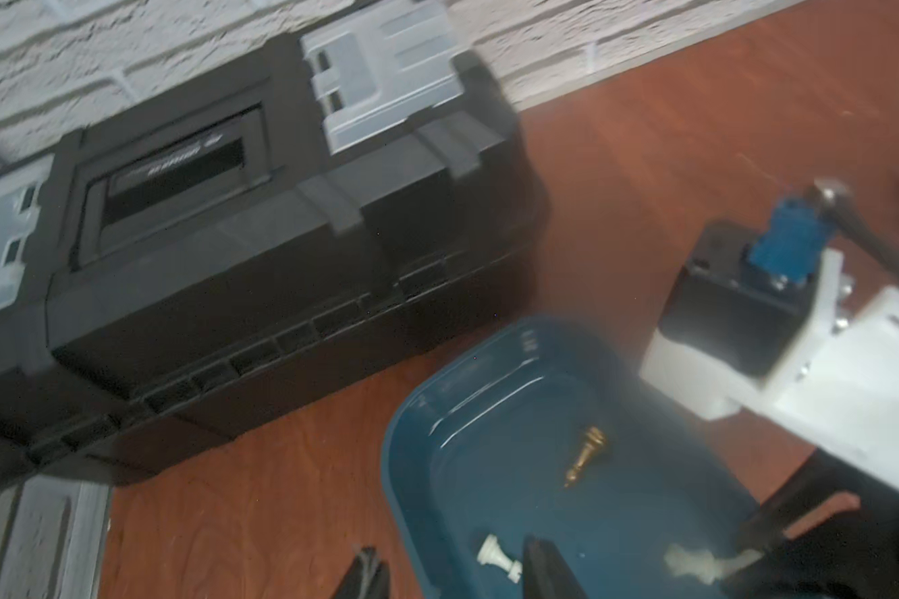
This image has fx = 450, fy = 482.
Need to know: does aligning with the storage box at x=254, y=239 require a leftward move of the jaws? -> Yes
Guess how far the storage box is from the lens. No need to be exact. Don't use digits. -> Twenty-four centimetres
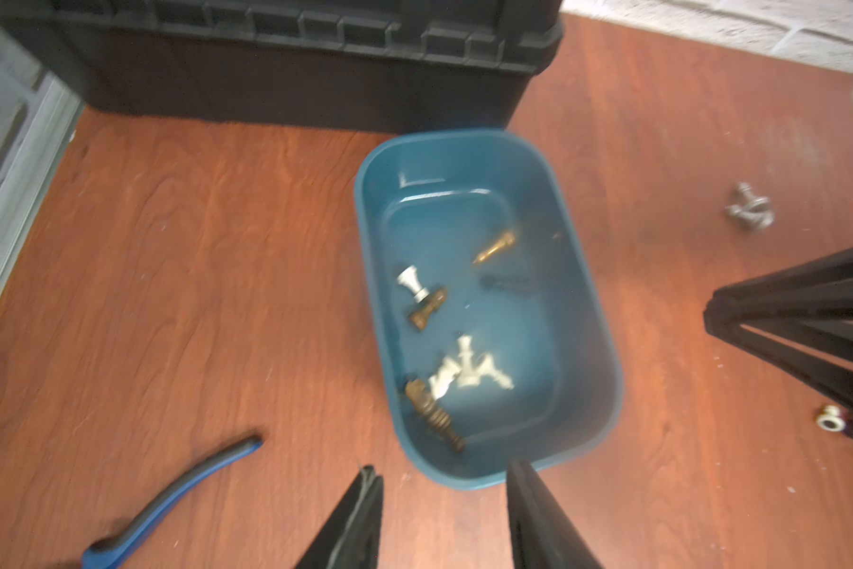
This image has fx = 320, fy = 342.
Guess how far the teal plastic tub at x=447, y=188 is from the lens. No need to be exact. Don't use digits. -> Thirty-two centimetres
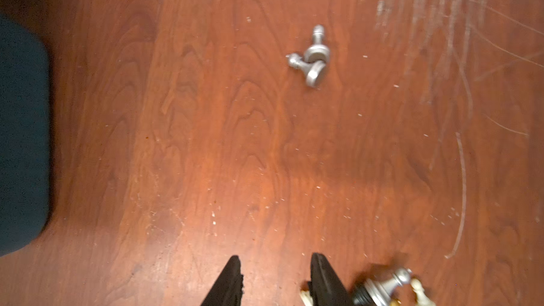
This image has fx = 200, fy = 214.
Guess how far the white pawn at x=425, y=305 is from the lens. No need to be exact. Don't use digits. -> Eighteen centimetres
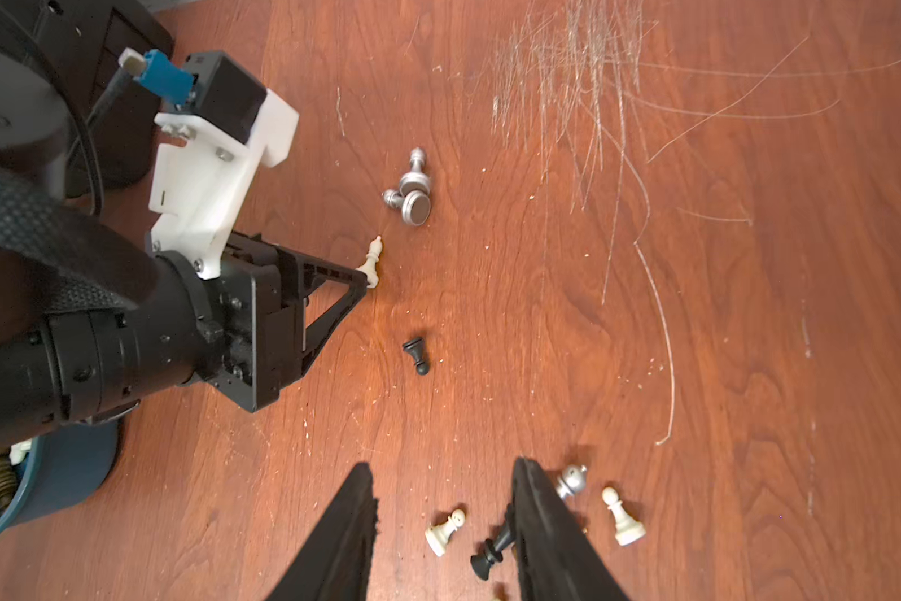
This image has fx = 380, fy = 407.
Guess how far the white pawn at x=630, y=530 is from the lens. No need to be exact. Don't use digits. -> Twenty centimetres
